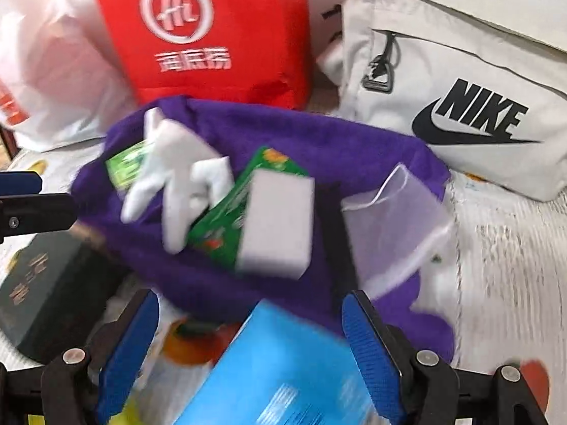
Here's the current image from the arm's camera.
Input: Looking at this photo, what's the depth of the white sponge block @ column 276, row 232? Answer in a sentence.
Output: In this image, the depth of the white sponge block @ column 276, row 232 is roughly 0.228m.
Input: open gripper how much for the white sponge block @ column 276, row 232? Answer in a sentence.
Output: The width of the white sponge block @ column 276, row 232 is 0.051m.
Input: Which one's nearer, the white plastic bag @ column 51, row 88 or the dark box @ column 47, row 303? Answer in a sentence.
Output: Between the white plastic bag @ column 51, row 88 and the dark box @ column 47, row 303, the one that comes first in depth is the dark box.
